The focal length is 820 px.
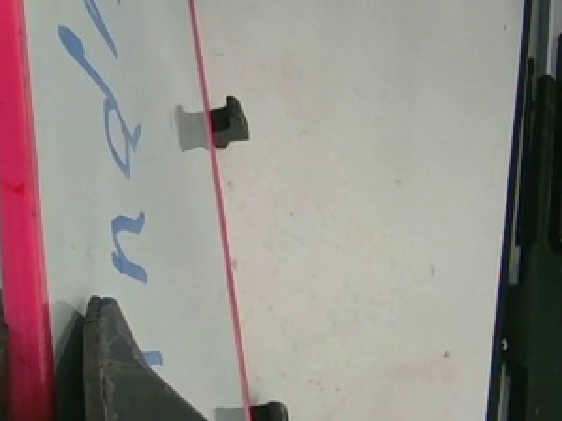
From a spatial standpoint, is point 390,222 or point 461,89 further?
point 461,89

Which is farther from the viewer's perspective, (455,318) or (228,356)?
(455,318)

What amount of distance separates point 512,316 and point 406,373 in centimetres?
10.6

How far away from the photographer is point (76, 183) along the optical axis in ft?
0.497

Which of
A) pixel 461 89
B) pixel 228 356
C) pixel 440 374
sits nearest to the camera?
pixel 228 356

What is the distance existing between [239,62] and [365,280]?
0.473 ft

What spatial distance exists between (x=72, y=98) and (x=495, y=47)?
1.734 feet

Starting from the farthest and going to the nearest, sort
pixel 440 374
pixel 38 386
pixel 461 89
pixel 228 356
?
pixel 461 89 > pixel 440 374 > pixel 228 356 > pixel 38 386

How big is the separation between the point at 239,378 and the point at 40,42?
28.8cm

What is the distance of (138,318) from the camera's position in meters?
0.186

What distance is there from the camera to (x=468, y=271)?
21.74 inches

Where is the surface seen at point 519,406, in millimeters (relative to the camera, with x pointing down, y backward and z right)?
(119, -539, 139)

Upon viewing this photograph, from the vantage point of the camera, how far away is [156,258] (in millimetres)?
221

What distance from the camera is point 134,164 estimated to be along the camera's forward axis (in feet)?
0.688

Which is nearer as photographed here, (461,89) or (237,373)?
(237,373)

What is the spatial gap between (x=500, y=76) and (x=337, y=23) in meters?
0.155

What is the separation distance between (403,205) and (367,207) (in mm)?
31

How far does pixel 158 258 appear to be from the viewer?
0.224 m

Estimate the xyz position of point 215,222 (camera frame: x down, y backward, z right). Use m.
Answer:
(0.006, -0.413, -0.034)

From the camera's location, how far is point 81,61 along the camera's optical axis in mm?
172

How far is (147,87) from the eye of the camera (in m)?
0.251

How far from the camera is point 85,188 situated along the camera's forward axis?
0.517 ft

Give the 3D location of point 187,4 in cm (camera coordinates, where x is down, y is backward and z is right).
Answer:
(-10.6, -42.3, -4.9)
